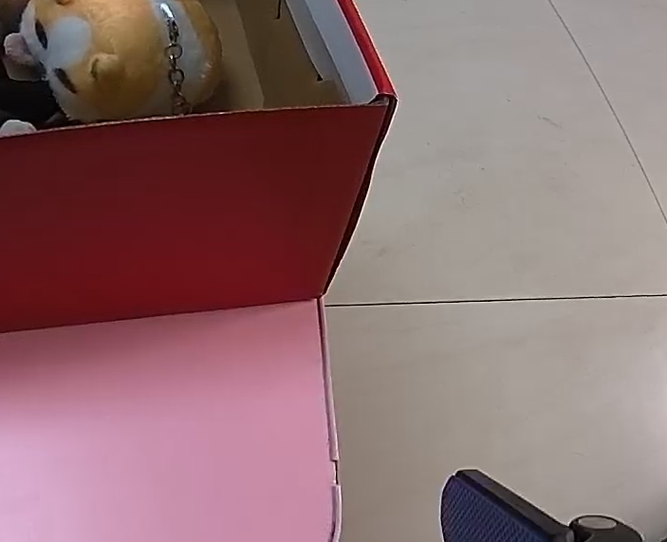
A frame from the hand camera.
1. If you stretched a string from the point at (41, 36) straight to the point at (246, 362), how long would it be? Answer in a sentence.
The segment joining the point at (41, 36) and the point at (246, 362) has a length of 16.5 cm.
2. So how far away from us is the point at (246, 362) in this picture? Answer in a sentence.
In this image, the depth of the point at (246, 362) is roughly 28.2 cm.
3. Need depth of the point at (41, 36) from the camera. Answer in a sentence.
The distance between the lens and the point at (41, 36) is 27.4 cm.
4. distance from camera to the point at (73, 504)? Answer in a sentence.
Measured from the camera, the point at (73, 504) is 23.6 cm away.
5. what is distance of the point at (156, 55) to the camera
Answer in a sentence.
From where the picture was taken, the point at (156, 55) is about 28.5 cm away.
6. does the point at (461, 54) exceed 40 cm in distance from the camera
yes
